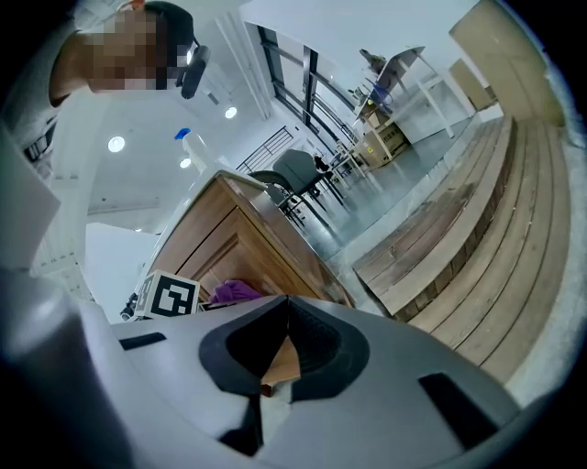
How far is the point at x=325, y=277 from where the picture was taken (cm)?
44.8 centimeters
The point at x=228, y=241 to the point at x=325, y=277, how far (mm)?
329 millimeters
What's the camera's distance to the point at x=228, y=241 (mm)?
268 millimeters
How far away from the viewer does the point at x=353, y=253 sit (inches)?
25.8 inches
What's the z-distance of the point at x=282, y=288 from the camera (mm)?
282 millimeters
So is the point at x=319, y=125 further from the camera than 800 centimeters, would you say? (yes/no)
no
